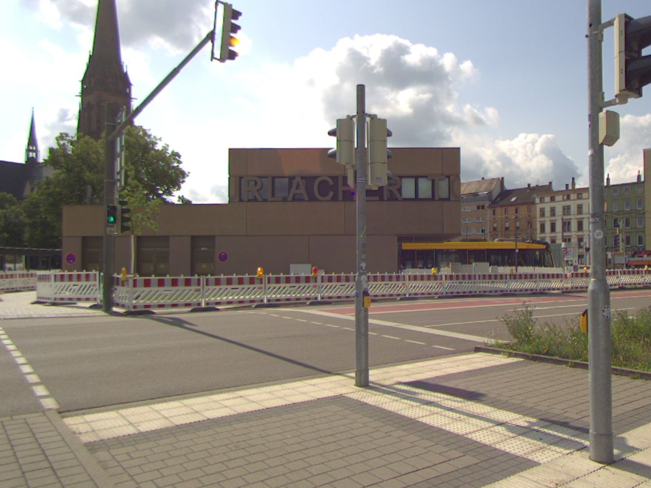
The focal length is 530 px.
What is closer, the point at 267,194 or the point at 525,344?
the point at 525,344

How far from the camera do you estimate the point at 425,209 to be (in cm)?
2881

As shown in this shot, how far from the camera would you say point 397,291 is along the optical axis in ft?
71.8

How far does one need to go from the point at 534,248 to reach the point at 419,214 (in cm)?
1873

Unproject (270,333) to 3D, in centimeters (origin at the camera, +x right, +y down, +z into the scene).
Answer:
(-103, 165, 1030)

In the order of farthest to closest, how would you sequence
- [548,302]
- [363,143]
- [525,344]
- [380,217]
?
1. [380,217]
2. [548,302]
3. [525,344]
4. [363,143]

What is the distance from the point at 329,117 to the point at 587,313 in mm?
3871

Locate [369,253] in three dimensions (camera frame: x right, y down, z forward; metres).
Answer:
(2.46, 0.49, 29.06)

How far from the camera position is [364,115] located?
6.57m

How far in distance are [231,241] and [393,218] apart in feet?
29.5

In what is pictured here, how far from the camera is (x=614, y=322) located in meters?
8.60

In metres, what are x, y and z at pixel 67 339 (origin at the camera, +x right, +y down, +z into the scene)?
(-4.38, 1.59, 9.65)

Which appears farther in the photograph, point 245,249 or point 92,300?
point 245,249

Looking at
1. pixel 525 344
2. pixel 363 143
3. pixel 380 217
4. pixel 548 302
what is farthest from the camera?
pixel 380 217

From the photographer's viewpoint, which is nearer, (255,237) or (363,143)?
(363,143)

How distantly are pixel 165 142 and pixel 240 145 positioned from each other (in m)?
57.2

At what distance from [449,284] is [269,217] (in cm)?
1048

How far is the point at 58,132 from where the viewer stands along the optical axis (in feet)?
260

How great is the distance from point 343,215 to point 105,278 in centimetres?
1494

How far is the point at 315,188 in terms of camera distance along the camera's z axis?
29536 mm

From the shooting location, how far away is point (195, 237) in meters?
30.4

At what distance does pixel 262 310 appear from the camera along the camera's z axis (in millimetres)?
14306

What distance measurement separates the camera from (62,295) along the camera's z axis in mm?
18746
